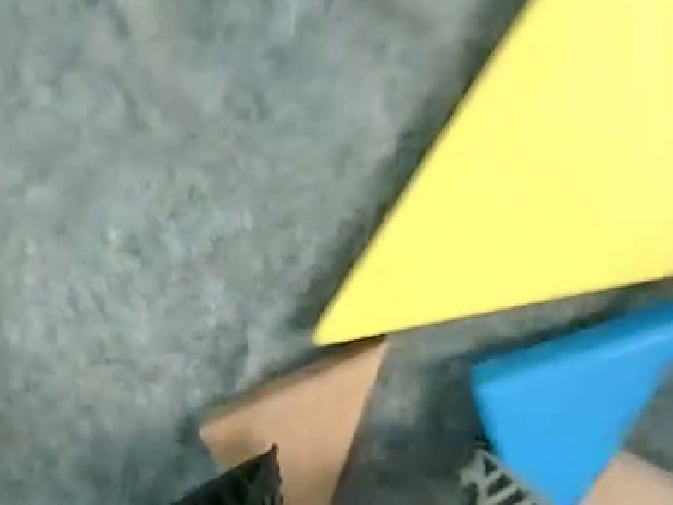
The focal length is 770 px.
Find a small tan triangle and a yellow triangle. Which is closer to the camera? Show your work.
Small tan triangle: pixel (303, 413), depth ≈ 12.7 cm
Yellow triangle: pixel (620, 148), depth ≈ 10.6 cm
Depths: 10.6 < 12.7
Answer: yellow triangle
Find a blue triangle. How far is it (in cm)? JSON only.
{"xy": [559, 401], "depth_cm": 11.7}
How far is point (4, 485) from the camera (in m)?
0.147
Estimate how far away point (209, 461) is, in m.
0.140
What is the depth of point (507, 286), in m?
0.114
